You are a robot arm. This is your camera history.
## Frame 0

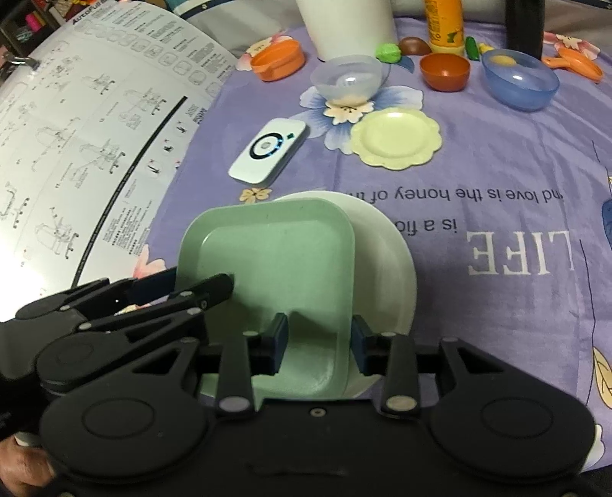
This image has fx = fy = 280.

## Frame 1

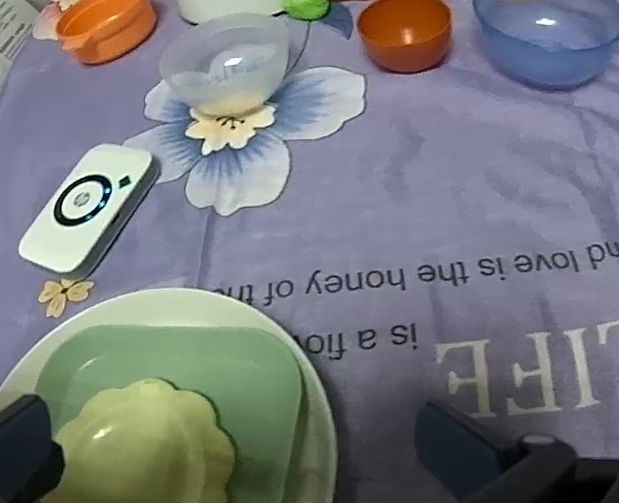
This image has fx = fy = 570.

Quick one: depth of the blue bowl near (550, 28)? Approximately 36.9 cm
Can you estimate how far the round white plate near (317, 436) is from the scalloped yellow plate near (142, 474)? Approximately 8.1 cm
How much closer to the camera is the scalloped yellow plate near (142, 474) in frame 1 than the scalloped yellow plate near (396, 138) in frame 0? 4.3 cm
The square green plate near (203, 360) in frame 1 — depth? Approximately 26.1 cm
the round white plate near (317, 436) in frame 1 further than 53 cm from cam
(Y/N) N
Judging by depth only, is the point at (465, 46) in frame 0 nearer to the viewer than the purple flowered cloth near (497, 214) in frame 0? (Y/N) N
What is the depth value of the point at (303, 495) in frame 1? Approximately 21.2 cm
